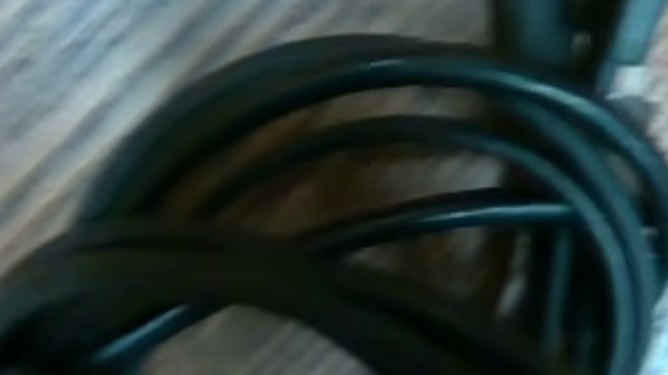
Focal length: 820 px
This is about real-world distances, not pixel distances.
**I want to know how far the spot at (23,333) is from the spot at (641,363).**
The distance is about 8.7 centimeters.

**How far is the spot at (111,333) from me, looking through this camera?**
Looks like 11.2 centimeters.

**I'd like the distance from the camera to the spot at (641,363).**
Depth: 11.8 centimeters.

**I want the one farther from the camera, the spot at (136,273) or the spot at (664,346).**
The spot at (664,346), I'd say.

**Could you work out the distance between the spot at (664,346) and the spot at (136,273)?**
It comes to 8.4 centimeters.

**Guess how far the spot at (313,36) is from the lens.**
About 11.9 centimeters from the camera.

